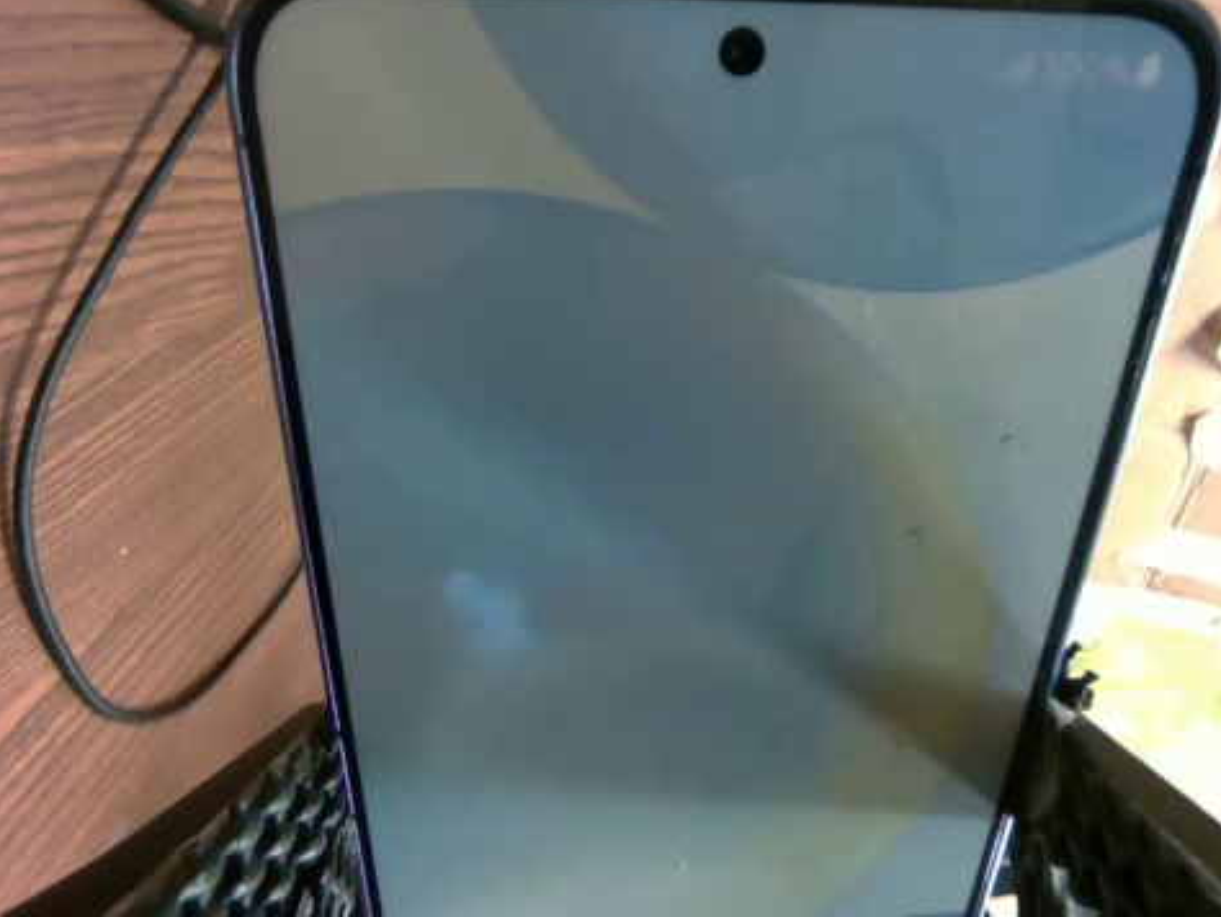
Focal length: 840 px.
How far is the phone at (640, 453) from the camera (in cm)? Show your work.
True size ≈ 7.6 cm
Edge pixels: (289, 453), (1116, 453)
Size in pixels = 1116 - 289 = 827 px
Distance from the camera = focal length * true size / size in pixels = 840 * 7.6 / 827 = 7.7 cm
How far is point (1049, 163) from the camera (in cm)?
6.7
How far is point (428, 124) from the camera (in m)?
0.067
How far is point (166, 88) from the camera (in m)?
0.278
